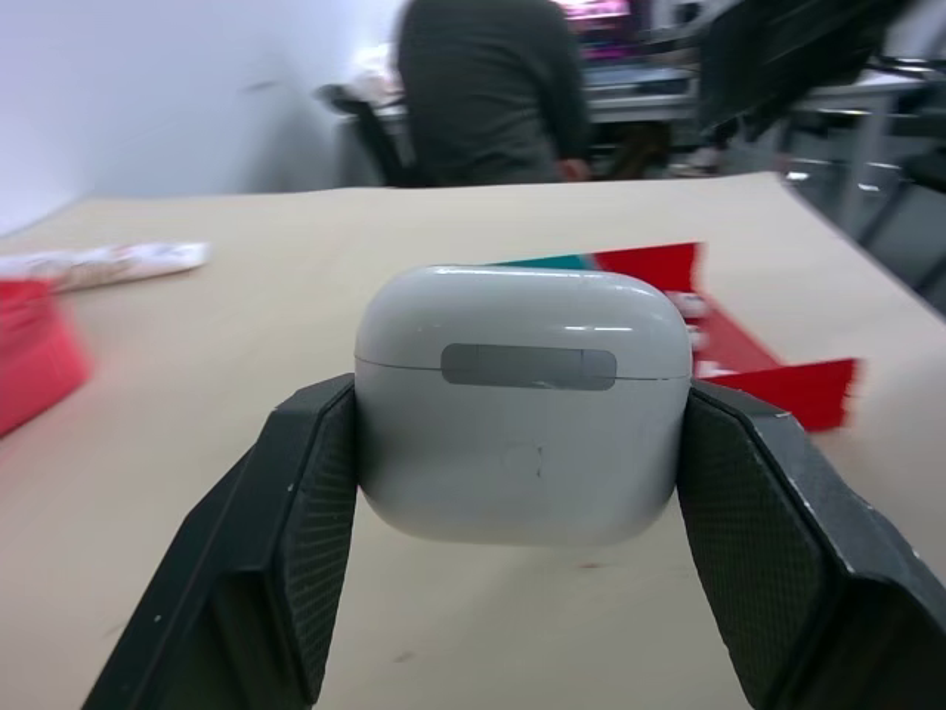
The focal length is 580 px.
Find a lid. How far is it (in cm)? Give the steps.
Location: (625, 332)
Edge pixels: (365, 312), (686, 331)
Apparent size = sqrt((686 - 365)^2 + (331 - 312)^2) = 322 px
Actual size: about 4.8 cm
Distance from the camera = focal length * actual size / apparent size = 580 * 4.8 / 322 = 8.6 cm
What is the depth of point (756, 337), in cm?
32.7
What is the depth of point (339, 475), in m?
0.083
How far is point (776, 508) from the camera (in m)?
0.064
